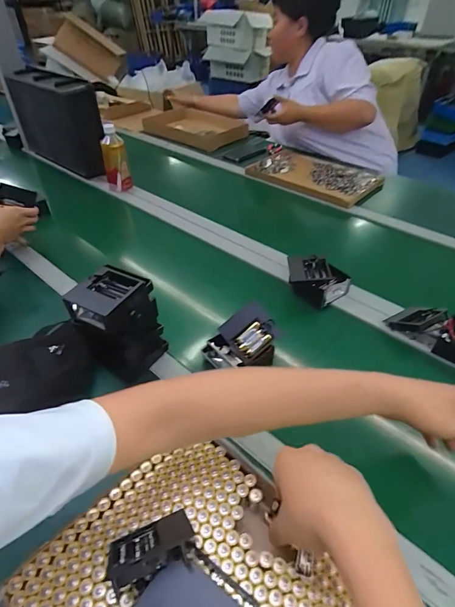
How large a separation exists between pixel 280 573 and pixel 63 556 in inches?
8.72

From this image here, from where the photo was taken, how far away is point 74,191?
53.27 inches

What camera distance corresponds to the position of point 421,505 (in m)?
0.476

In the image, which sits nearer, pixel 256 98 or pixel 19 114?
pixel 19 114

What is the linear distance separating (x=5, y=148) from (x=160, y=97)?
101.3cm

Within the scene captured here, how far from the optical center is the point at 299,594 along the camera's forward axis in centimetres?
33.5

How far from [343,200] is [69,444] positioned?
975 millimetres

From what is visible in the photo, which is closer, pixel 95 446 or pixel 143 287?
pixel 95 446

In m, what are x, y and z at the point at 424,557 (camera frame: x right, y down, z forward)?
(0.220, 0.284, 0.396)

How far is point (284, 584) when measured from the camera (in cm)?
34.1

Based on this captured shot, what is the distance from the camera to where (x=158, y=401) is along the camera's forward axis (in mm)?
351

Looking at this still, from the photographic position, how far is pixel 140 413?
345 millimetres

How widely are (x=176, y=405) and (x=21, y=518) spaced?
148 millimetres

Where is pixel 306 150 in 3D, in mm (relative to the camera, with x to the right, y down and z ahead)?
(301, -580, 1344)

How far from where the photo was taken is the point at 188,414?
35.6 cm

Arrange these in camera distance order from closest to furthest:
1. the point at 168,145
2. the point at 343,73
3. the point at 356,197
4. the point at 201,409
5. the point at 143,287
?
the point at 201,409 < the point at 143,287 < the point at 356,197 < the point at 343,73 < the point at 168,145

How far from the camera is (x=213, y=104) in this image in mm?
1699

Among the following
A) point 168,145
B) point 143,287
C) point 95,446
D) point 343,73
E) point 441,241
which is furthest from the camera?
point 168,145

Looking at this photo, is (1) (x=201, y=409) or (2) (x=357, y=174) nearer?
(1) (x=201, y=409)

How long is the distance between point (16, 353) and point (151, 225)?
2.241ft

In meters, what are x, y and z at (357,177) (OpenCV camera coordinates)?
(0.424, -0.410, 1.158)

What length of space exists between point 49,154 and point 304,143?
98.2cm

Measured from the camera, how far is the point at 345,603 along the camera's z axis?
330 mm
